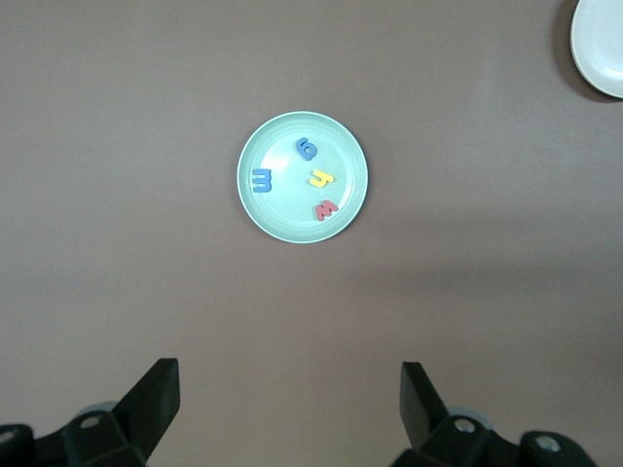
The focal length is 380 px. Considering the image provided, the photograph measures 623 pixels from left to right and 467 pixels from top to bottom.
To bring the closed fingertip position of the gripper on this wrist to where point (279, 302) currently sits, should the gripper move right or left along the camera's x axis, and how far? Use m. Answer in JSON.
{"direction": "left", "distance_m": 0.047}

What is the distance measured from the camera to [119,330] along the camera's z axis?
0.64 meters

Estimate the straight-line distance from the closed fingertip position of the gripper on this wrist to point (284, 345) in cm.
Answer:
49.6

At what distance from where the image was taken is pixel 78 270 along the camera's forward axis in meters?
0.62

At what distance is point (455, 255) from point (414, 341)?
16.1cm

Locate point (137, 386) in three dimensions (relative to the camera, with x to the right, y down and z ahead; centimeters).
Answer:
(-5.9, 5.0, 12.5)

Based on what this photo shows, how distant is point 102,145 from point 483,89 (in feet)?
1.97

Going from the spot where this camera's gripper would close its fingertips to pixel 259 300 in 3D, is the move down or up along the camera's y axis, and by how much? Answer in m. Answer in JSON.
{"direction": "down", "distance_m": 0.042}

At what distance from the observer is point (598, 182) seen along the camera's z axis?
599 mm

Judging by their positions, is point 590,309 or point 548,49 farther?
point 590,309

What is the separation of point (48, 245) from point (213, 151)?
0.32 metres

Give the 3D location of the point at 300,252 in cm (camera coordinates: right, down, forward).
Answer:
(-2.3, 2.4, 61.8)

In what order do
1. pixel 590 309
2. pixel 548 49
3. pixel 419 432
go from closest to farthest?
pixel 419 432 < pixel 548 49 < pixel 590 309

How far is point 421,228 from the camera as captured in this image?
0.61 metres

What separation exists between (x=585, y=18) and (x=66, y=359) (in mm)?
984

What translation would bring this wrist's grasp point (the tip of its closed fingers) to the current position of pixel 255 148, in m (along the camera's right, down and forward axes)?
(-0.080, -0.199, 0.413)

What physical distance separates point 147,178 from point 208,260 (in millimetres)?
163

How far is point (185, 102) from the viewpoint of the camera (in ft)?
1.91

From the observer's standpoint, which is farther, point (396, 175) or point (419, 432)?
point (396, 175)

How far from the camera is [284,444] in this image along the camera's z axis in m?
0.67

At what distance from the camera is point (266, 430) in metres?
0.67

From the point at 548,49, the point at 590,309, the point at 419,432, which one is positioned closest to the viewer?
the point at 419,432

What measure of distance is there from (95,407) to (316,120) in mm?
616

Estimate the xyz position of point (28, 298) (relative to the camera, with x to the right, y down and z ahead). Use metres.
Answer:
(-0.483, 0.102, 0.631)

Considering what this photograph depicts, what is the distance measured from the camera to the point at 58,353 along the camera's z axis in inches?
25.43

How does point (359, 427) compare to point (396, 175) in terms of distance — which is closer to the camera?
point (396, 175)

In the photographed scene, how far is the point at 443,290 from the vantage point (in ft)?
2.06
